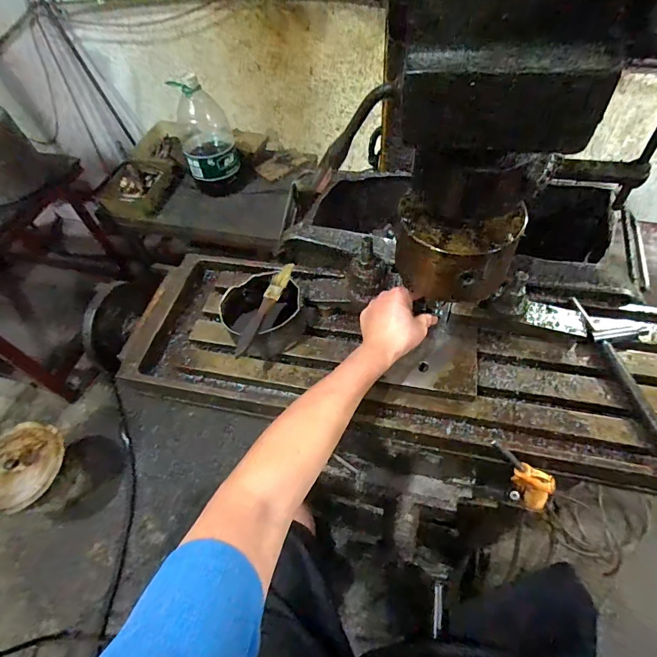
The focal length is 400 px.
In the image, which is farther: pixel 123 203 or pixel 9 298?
pixel 9 298

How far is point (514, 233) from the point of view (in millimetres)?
383

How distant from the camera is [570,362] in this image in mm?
512

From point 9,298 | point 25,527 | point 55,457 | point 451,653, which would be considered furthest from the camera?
point 9,298

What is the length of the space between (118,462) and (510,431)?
1.332 m

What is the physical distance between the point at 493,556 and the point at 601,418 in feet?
2.367

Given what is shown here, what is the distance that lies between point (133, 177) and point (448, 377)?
1.436 meters

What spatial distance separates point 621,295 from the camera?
556 millimetres

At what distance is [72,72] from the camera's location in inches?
67.00

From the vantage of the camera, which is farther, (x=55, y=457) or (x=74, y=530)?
(x=74, y=530)

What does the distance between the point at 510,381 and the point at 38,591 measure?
1.492 metres

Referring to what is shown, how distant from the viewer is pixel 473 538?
1040 mm

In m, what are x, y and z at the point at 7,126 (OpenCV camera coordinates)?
(-0.926, -0.582, 1.154)

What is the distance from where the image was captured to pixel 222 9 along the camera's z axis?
1.394 m

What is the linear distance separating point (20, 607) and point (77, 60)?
202.6 cm

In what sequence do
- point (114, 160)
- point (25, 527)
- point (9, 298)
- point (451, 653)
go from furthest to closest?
point (114, 160) > point (9, 298) > point (25, 527) > point (451, 653)

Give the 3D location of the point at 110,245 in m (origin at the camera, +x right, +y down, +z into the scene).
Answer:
(-0.989, -0.377, 1.813)

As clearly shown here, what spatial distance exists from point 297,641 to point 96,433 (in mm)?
1160

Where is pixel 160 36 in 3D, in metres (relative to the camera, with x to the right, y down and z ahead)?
(-0.655, -1.136, 1.554)

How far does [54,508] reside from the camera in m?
1.273

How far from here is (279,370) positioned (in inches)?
21.03

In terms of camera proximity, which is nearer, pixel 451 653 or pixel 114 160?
pixel 451 653

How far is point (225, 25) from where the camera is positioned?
1.392 meters
